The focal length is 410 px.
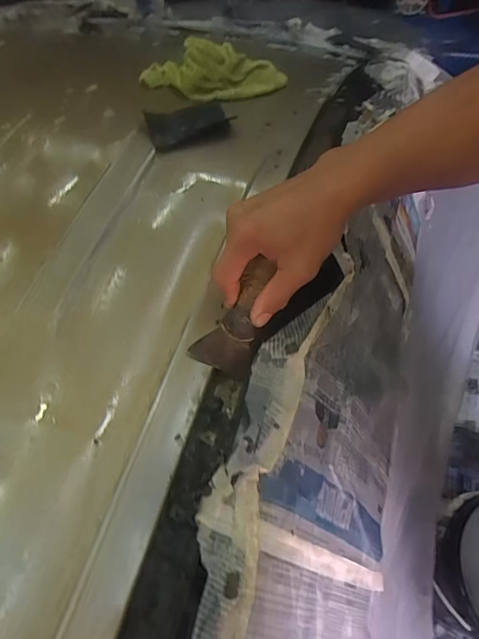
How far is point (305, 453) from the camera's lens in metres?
0.34

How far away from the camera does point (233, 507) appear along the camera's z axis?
1.000ft

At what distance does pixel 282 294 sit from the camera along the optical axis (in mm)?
343

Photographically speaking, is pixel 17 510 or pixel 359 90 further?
pixel 359 90

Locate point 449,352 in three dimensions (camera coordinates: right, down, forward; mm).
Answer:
(452, 71, 887)

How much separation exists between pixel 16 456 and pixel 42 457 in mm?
21

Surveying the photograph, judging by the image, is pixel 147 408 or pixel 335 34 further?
pixel 335 34

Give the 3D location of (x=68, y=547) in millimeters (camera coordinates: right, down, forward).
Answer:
(-123, 164, 296)

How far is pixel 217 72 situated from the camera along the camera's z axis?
0.59 m

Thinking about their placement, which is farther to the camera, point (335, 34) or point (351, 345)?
point (335, 34)

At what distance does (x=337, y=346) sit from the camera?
39.9cm

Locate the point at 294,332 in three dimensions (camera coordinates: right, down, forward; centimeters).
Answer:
(5.0, 1.2, 37.1)

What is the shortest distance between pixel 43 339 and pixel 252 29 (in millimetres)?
929

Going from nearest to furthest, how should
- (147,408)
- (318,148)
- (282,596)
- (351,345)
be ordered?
(282,596) → (147,408) → (351,345) → (318,148)

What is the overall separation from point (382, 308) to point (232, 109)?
1.096 feet

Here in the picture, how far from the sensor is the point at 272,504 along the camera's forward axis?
0.31 metres

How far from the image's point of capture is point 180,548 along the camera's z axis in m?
0.31

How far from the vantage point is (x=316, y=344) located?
37.5cm

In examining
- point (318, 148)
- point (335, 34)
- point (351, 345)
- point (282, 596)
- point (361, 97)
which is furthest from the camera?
point (335, 34)

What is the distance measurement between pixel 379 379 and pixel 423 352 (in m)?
0.40

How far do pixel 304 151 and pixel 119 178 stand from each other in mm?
243

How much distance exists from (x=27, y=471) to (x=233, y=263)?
0.23m

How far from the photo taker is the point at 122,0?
94.8 centimetres
